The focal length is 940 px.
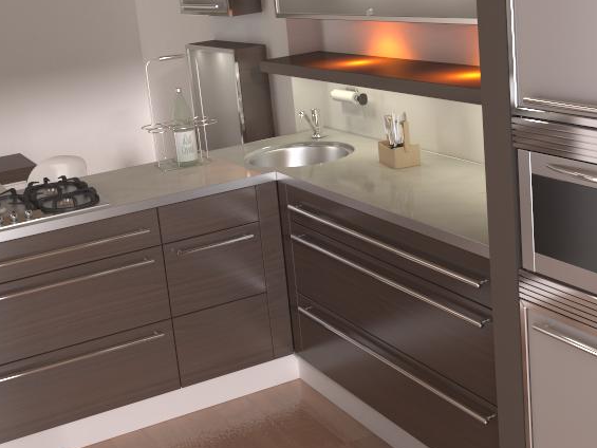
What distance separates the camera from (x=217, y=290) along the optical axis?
3558 mm

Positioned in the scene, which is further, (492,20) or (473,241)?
(473,241)

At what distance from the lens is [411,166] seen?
11.3 ft

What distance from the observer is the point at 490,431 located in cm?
272

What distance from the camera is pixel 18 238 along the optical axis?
3.15m

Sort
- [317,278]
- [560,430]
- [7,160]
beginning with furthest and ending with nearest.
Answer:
[7,160] > [317,278] > [560,430]

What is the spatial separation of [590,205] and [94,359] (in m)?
1.94

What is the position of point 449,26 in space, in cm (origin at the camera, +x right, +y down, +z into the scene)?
(54, -70, 336)

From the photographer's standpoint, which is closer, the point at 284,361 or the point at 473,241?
the point at 473,241

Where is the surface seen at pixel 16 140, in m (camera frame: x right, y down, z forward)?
(-1.85, -0.55, 6.03)

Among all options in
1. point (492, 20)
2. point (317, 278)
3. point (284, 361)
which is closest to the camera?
point (492, 20)

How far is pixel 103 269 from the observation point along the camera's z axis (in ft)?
10.9

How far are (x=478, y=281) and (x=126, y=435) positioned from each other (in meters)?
1.65

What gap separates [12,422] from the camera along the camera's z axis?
129 inches

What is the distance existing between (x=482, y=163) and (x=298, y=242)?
0.73 m

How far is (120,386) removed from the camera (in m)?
3.45

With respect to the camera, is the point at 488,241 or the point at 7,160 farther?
the point at 7,160

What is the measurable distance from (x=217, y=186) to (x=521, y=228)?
4.64 ft

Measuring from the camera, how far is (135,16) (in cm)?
624

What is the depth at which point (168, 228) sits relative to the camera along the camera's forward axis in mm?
3406

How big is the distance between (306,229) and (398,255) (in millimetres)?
590

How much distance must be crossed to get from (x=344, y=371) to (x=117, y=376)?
828 mm

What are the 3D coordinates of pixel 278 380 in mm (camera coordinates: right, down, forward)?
(-85, 638, 3873)
